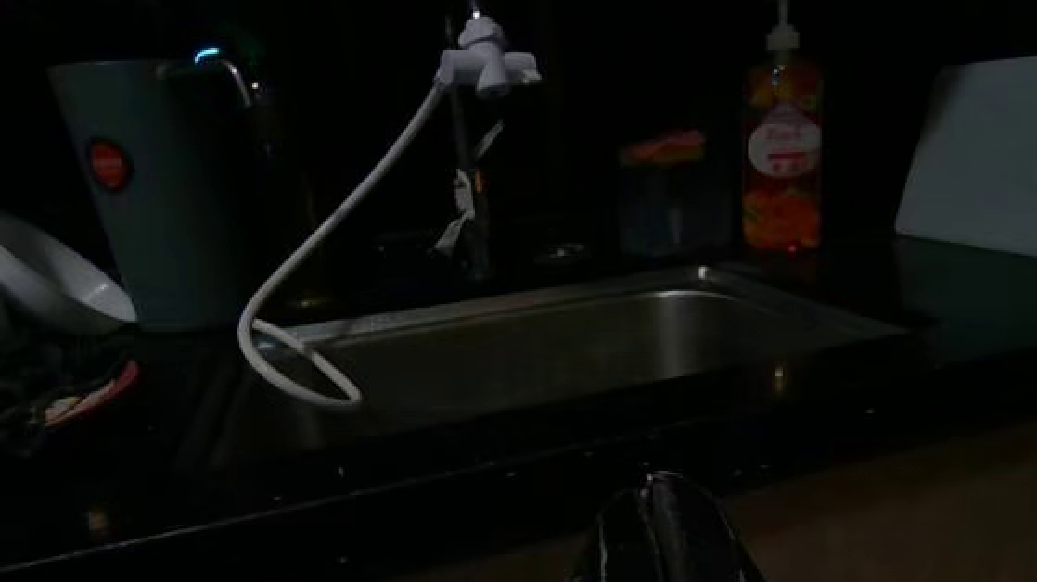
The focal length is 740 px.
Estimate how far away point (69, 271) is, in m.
0.744
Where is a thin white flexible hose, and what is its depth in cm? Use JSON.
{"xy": [249, 323], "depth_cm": 63.6}
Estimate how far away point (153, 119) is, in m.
0.637
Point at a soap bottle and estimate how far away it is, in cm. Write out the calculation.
Pixel: (781, 184)
Edges: (746, 119), (820, 121)
Apparent size = √((820 - 746)² + (121 - 119)²) = 74 px
Physical size ≈ 7.8 cm
Depth = focal length × physical size / apparent size = 740 × 7.8 / 74 = 78.0 cm
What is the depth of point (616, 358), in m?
0.861
